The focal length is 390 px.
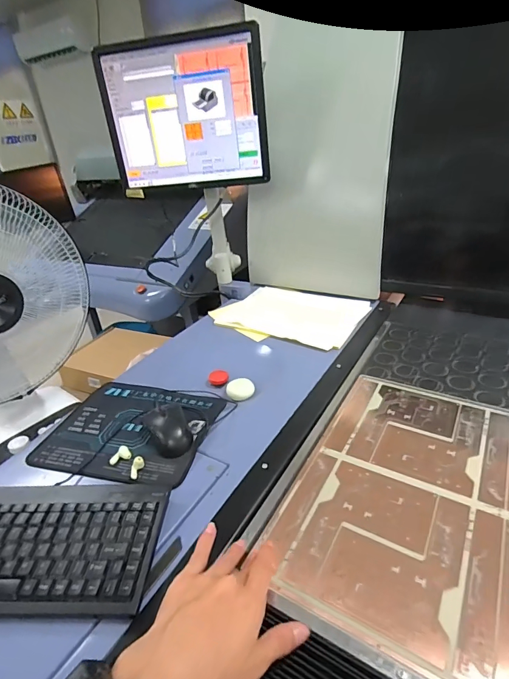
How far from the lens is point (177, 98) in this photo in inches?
33.88

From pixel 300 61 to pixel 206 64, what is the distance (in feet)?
0.794

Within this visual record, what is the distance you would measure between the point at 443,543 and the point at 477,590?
0.049 metres

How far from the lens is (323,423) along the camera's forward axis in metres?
0.595

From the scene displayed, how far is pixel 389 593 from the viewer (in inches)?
14.92

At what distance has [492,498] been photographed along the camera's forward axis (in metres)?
0.459

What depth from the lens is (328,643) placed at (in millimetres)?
345

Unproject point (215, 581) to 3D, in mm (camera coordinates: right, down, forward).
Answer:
(-33, 207, 331)

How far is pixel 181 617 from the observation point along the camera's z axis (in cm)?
29.5

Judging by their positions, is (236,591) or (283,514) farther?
(283,514)

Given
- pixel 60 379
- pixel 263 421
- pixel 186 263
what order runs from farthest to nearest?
pixel 186 263 → pixel 60 379 → pixel 263 421

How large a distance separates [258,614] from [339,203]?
34.57 inches

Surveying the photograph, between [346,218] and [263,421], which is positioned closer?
[263,421]

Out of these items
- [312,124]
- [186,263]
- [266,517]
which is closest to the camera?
[266,517]

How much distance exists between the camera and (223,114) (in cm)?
85.6

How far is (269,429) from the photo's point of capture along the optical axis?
1.952 feet

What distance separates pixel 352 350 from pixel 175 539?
0.482 meters

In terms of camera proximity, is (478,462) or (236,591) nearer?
(236,591)

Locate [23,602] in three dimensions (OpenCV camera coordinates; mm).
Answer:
(-227, 259, 381)

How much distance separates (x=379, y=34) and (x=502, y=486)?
93.3cm

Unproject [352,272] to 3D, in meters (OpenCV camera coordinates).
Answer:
(0.250, -0.169, 0.984)

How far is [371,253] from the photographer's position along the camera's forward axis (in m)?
0.943

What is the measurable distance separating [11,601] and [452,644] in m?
0.413
